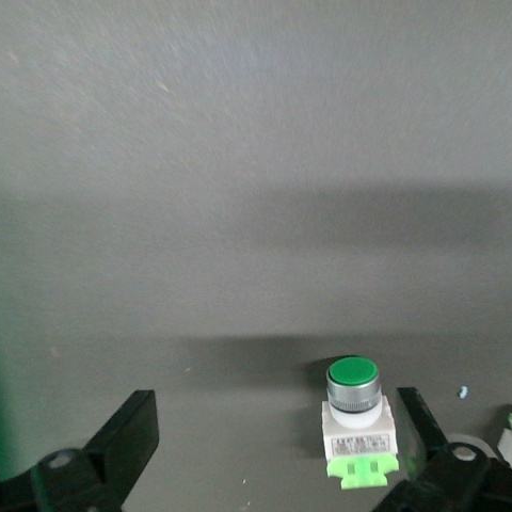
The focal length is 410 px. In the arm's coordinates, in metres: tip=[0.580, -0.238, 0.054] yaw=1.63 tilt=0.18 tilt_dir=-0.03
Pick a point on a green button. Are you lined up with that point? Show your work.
Green button: pixel (349, 370)
Spot straight below the gripper: (286, 345)
Error right in the image ~ 0.033 m
Error up in the image ~ -0.007 m
Image right, in the arm's axes = (cos(yaw), sin(yaw)) = (cos(1.63), sin(1.63)) = (-0.059, 0.998)
Image up, in the arm's axes = (-sin(yaw), cos(yaw)) = (-0.998, -0.059)
Move = error right * image right + error up * image up = 0.033 * (-0.059, 0.998) + (-0.007) * (-0.998, -0.059) = (0.005, 0.033) m
New position = tip + move = (0.580, -0.238) + (0.005, 0.033) = (0.585, -0.205) m
Length of the move = sqrt(0.005**2 + 0.033**2) = 0.033 m
Lined up (within 0.02 m)? 0.033 >= 0.02, so no
